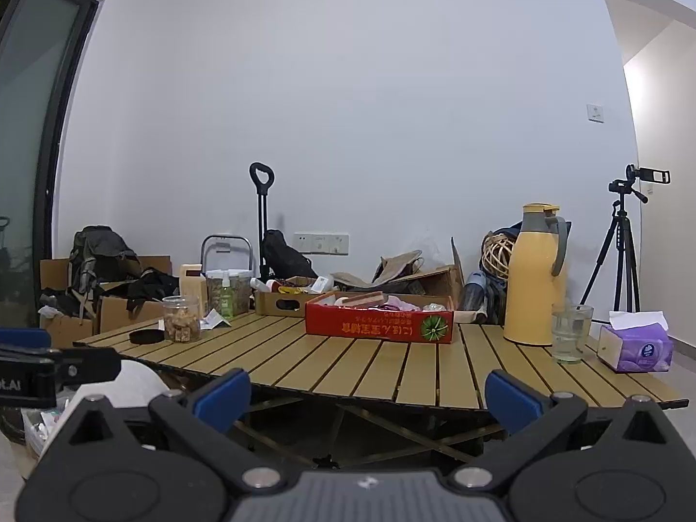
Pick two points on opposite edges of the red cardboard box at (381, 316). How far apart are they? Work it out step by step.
Real span: about 32.1 cm
Edges: (305, 313), (452, 320)
Span in pixels = sqrt((452 - 305)^2 + (320 - 313)^2) = 147 px
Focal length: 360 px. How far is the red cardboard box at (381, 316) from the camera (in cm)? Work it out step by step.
Distance from the camera = focal length * real span / span in pixels = 360 * 32.1 / 147 = 78.6 cm
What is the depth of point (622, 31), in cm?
205.0
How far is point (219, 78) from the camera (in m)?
1.586
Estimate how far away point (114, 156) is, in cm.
172.4
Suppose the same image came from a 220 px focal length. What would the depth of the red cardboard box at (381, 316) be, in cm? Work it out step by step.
Distance from the camera = focal length * real span / span in pixels = 220 * 32.1 / 147 = 48.0 cm
